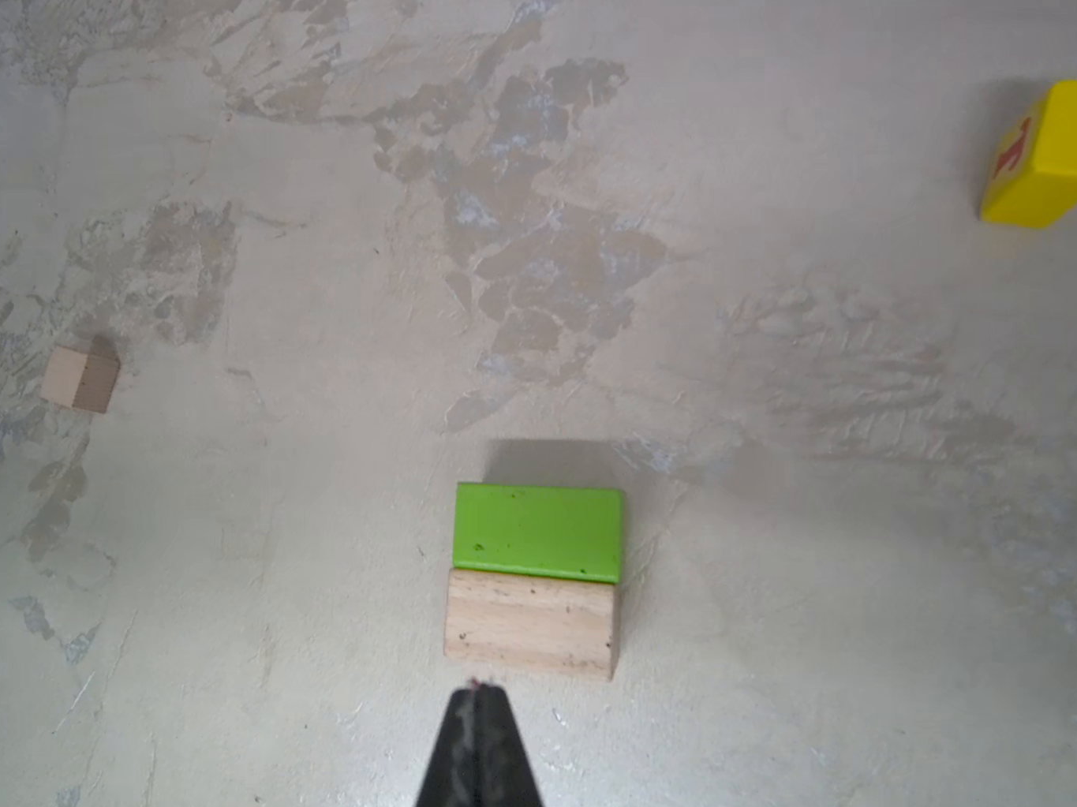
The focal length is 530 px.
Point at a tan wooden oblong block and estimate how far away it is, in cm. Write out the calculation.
Position in the image: (521, 621)
Opposite edges: (446, 615), (615, 632)
Size in the image = √((615 - 446)² + (632 - 615)²) = 170 px
Real size ≈ 5.9 cm
Depth = focal length × real size / size in the image = 530 × 5.9 / 170 = 18.4 cm
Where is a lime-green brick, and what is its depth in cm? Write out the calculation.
Position in the image: (525, 529)
Opposite edges: (454, 528), (622, 536)
Size in the image = √((622 - 454)² + (536 - 528)²) = 168 px
Real size ≈ 6.0 cm
Depth = focal length × real size / size in the image = 530 × 6.0 / 168 = 18.9 cm
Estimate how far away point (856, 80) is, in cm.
21.0
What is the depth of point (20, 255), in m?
0.36
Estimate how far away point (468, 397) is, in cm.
23.8
